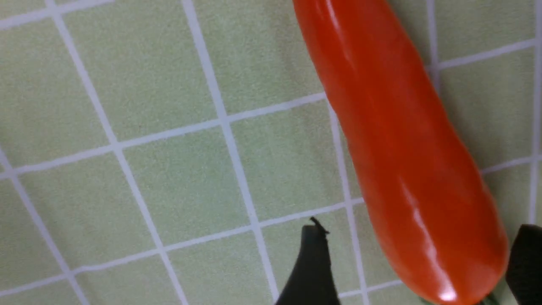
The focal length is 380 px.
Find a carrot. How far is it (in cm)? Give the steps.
Pixel: (394, 140)
Edge pixels: (353, 163), (452, 126)
Apparent size = sqrt((452 - 353)**2 + (163 - 126)**2) = 106 px
Physical size ~ 3.4 cm
Depth = focal length * physical size / apparent size = 380 * 3.4 / 106 = 12.2 cm
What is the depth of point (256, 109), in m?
0.137
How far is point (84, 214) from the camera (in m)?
0.144
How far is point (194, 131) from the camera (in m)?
0.137
